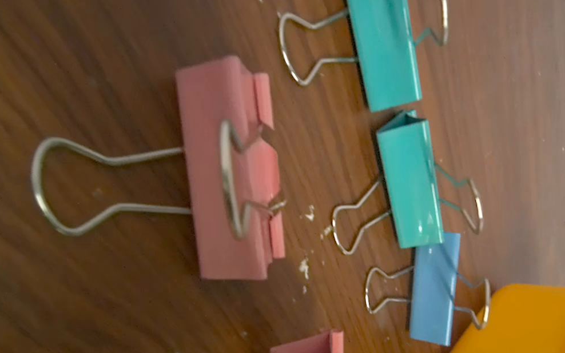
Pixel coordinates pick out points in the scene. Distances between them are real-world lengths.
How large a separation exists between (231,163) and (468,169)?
0.169 meters

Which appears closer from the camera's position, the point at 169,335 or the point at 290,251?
the point at 169,335

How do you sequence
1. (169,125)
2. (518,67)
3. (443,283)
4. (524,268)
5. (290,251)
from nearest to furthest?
(169,125)
(290,251)
(443,283)
(518,67)
(524,268)

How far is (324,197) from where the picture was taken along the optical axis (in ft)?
0.487

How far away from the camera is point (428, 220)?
0.163 metres

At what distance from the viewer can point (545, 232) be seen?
0.321 m

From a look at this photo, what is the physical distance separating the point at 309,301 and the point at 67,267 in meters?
0.081

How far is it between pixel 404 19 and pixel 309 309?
105 mm

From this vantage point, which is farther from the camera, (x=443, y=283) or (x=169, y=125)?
(x=443, y=283)

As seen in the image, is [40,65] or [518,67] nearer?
[40,65]

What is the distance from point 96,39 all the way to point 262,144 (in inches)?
1.71

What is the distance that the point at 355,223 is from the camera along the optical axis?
159 millimetres

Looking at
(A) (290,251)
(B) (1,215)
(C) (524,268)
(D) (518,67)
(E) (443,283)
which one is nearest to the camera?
(B) (1,215)

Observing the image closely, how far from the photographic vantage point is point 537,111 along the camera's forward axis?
289 mm

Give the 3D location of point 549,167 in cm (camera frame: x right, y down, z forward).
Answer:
(23.4, -0.8, 31.7)

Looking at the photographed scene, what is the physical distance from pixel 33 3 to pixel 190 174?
0.145 ft

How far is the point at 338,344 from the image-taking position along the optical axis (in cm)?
11.3

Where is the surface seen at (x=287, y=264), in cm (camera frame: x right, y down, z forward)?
(0.2, 3.1, 13.7)

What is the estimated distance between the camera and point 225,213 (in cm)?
10.7

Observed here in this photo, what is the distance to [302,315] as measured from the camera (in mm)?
141

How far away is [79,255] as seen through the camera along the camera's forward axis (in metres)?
0.098

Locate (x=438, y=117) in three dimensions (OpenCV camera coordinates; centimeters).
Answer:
(8.1, -2.7, 19.9)

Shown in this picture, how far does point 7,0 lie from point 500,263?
28.5 cm
